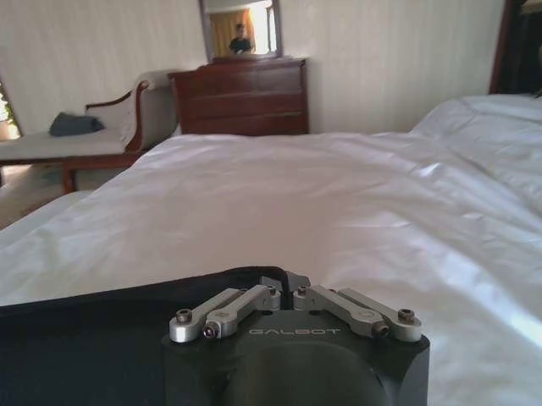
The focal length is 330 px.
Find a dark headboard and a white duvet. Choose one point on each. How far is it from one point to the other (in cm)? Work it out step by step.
Dark headboard: pixel (247, 97), depth ~ 278.4 cm
White duvet: pixel (422, 220), depth ~ 60.9 cm
Offset across the image ~ 103.6 cm
Depth offset = 278.4 - 60.9 = 217.5 cm
Straight-line distance = sqrt(offset across the image**2 + depth offset**2) = sqrt(103.6**2 + 217.5**2) = 240.9 cm
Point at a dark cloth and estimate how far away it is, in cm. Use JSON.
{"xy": [66, 124], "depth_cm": 326.8}
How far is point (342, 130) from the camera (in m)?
3.229
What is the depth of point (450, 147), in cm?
102.1
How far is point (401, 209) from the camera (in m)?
0.649
